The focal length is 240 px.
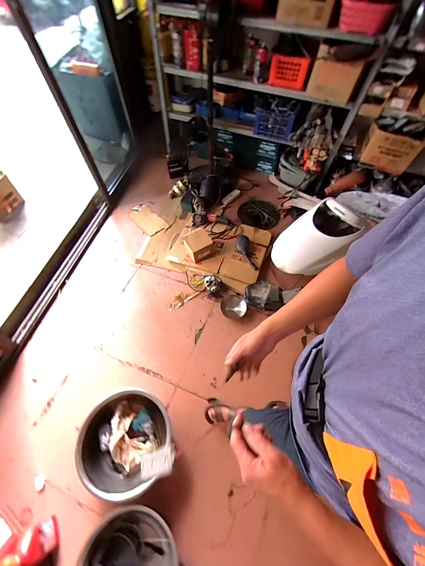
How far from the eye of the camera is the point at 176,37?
1470 millimetres

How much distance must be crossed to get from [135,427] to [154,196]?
1.729m

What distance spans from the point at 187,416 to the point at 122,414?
1.038ft

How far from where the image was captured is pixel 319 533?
300 mm

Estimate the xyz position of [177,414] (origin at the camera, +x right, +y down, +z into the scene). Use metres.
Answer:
(-0.176, 0.668, 1.205)

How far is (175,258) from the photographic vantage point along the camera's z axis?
165.2 cm

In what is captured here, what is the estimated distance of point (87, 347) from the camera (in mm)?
1372

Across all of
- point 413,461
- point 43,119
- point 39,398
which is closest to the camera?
point 413,461

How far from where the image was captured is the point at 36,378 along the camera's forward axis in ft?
4.128

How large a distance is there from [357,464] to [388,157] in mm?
1776

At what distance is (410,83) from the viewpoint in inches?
49.51

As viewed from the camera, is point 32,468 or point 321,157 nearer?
point 32,468

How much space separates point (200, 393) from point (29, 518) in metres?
0.855

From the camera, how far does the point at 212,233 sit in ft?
5.547

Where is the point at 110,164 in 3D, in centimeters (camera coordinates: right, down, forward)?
(-81.7, -95.1, 190.3)

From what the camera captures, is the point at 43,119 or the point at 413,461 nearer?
the point at 413,461

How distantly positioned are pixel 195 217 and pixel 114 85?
1.018m

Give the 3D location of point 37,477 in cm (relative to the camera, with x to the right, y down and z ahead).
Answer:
(-77.7, 86.6, 105.5)

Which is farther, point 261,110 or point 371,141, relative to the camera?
point 261,110

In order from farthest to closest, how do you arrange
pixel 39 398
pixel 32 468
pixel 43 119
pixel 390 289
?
pixel 43 119
pixel 39 398
pixel 32 468
pixel 390 289

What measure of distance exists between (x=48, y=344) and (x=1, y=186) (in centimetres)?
105.6

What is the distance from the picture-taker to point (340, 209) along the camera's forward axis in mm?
1439

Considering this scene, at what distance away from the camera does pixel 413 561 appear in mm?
179
